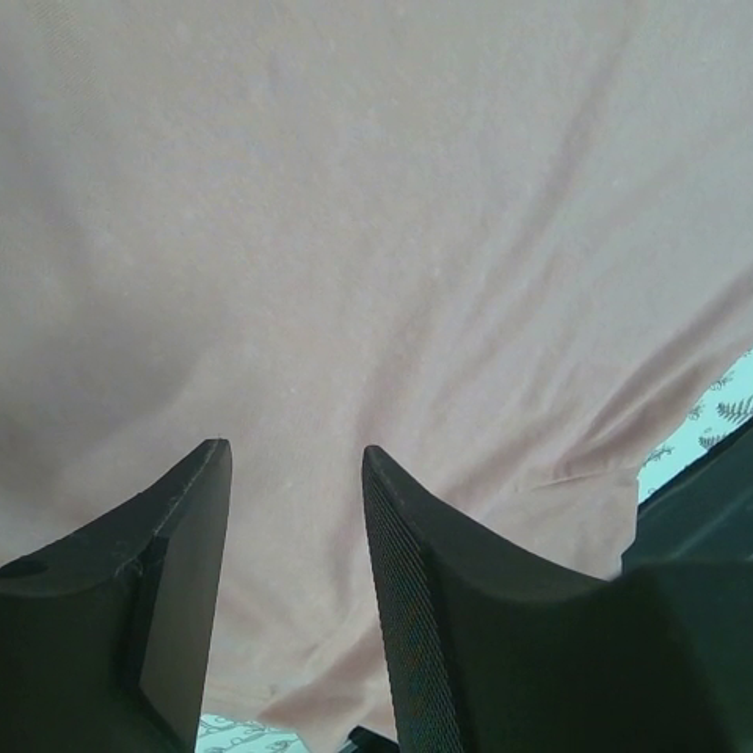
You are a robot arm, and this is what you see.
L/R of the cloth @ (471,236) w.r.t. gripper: Right
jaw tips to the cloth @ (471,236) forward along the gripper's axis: 3.7 inches
